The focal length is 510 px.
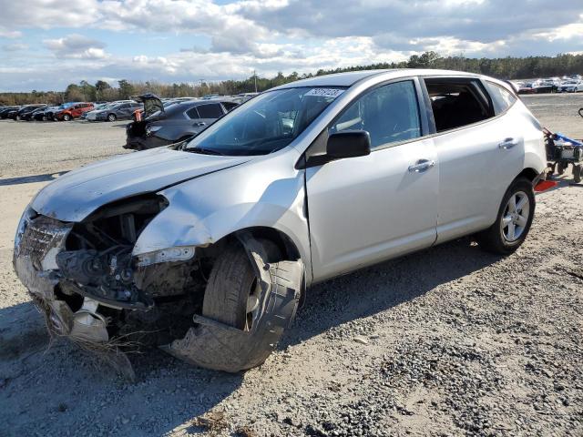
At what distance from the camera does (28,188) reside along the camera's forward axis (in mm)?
10352

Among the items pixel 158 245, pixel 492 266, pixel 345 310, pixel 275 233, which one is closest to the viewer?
pixel 158 245

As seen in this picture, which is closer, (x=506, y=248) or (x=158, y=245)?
(x=158, y=245)

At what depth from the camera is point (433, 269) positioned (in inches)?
195

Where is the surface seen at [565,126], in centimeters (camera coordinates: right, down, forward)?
(943, -319, 1773)

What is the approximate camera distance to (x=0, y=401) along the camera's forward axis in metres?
3.16

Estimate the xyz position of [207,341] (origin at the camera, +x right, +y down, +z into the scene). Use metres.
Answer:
(-0.50, 0.73, 3.04)

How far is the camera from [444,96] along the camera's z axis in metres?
5.27

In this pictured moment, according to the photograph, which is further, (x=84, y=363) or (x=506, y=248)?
(x=506, y=248)

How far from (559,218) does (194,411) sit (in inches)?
207

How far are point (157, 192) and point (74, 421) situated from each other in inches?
55.0

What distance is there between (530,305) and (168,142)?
8.76m

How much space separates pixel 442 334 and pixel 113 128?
97.9ft

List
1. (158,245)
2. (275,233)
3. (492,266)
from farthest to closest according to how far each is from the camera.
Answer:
1. (492,266)
2. (275,233)
3. (158,245)

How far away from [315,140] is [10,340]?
2.68 metres

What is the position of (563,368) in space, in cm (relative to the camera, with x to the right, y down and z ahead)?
(172, 95, 326)

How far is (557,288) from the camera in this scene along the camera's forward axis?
442 cm

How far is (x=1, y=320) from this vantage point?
4105 mm

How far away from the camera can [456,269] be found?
495cm

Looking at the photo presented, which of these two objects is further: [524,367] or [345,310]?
[345,310]

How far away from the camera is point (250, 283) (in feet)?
10.4

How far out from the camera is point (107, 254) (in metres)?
3.09

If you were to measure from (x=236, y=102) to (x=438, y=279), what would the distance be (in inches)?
383
